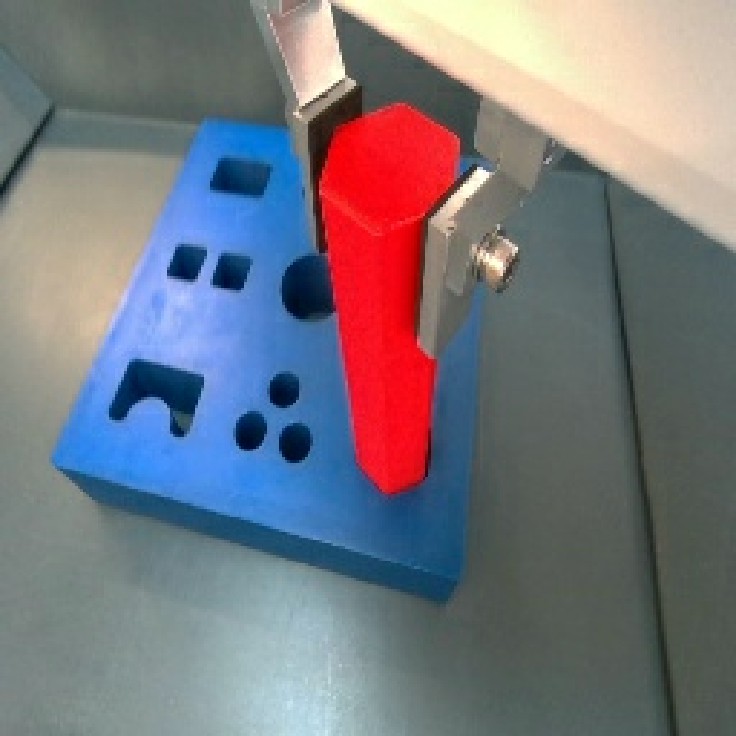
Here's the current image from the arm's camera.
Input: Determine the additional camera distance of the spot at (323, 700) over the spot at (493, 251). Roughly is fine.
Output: 14 cm
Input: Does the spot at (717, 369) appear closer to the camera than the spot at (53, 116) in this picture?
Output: Yep
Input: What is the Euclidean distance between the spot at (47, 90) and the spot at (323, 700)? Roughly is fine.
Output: 49 cm
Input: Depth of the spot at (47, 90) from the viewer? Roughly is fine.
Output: 44 cm
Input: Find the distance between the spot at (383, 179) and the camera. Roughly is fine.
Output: 11 cm
